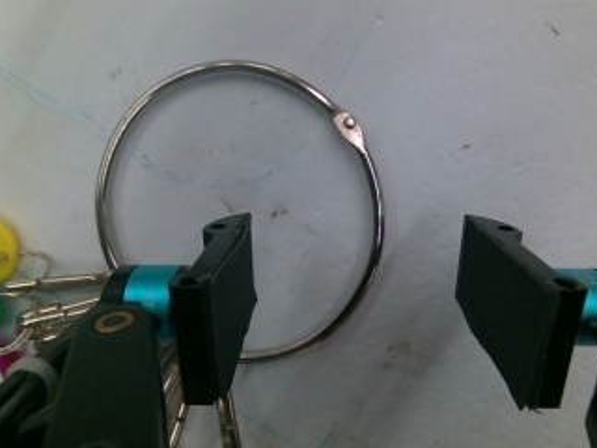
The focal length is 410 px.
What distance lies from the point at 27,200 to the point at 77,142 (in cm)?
2.5

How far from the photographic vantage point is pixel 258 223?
0.390 feet

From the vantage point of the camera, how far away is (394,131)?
11.2 centimetres

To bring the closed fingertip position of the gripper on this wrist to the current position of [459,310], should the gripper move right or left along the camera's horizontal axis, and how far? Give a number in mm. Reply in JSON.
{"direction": "right", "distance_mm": 29}

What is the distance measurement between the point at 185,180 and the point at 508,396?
110mm

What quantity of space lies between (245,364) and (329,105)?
0.260ft

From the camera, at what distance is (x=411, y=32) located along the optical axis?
11.0 cm

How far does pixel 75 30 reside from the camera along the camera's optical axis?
124mm

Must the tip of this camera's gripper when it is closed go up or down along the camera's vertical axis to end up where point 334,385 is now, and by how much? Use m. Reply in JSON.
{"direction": "down", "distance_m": 0.040}

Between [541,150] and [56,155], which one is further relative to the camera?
[56,155]

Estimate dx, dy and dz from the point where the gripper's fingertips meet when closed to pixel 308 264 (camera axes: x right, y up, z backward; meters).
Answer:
(-0.012, -0.005, -0.005)

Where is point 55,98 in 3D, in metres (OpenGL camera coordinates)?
(-0.074, 0.039, -0.126)

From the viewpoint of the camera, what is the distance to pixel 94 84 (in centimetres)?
12.4

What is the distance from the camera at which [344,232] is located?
4.52 inches

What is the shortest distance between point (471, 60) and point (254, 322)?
0.096 m

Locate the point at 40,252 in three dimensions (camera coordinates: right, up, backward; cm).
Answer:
(-8.0, -0.9, -12.8)

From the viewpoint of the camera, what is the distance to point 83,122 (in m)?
0.125

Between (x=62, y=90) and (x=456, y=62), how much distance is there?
0.116 m

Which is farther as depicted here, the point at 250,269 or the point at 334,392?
the point at 334,392

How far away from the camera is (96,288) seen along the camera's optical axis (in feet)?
0.409

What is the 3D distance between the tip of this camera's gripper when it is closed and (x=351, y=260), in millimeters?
5

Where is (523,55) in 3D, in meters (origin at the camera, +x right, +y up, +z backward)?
(0.061, 0.046, -0.106)

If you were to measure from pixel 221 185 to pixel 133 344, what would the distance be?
65 millimetres

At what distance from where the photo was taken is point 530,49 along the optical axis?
10.6 cm
